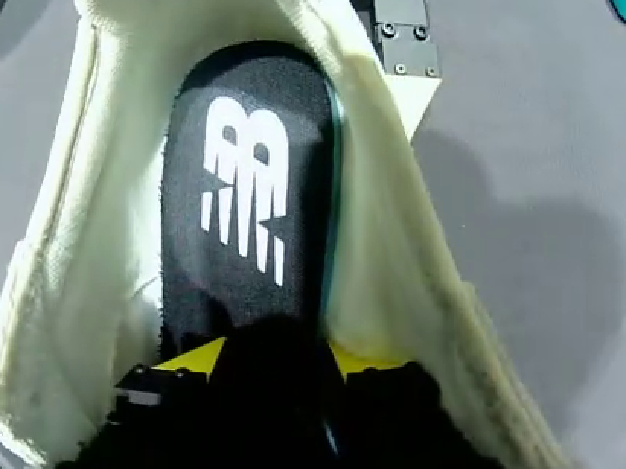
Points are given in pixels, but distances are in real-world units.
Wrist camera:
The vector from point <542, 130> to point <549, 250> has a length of 59 mm.
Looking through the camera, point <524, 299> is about 126 mm away.
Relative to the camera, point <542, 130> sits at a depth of 126 mm.
